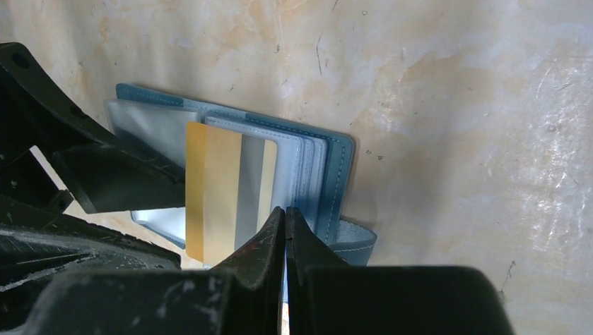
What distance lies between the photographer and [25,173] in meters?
0.161

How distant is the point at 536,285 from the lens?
11.6 cm

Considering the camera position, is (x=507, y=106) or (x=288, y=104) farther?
(x=288, y=104)

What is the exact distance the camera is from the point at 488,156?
0.371ft

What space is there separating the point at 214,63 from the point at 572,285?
18.2 centimetres

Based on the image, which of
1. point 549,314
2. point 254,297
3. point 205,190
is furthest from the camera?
point 205,190

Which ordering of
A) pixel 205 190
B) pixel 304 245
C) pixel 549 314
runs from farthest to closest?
pixel 205 190 > pixel 549 314 > pixel 304 245

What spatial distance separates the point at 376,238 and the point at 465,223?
0.038 m

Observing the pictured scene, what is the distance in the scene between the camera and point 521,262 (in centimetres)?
11.6

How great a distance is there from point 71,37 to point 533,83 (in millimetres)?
274

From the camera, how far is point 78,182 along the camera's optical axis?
6.89 inches

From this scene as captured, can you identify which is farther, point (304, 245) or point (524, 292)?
point (524, 292)

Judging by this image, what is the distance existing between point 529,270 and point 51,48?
32.6 cm

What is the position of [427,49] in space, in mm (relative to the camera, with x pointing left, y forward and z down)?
(-49, 114, -44)

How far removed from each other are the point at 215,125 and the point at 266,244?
0.083 m

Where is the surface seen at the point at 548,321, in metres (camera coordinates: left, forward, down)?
(-0.098, 0.117, 0.060)

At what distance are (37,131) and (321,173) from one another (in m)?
0.149

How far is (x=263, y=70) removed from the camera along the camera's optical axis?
0.488ft

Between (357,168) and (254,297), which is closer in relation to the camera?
(254,297)

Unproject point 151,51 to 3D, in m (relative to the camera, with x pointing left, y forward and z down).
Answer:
(0.087, 0.181, -0.070)

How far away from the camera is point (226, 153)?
15.5cm

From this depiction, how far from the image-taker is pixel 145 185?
17.7cm

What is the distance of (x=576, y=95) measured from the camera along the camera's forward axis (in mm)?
97
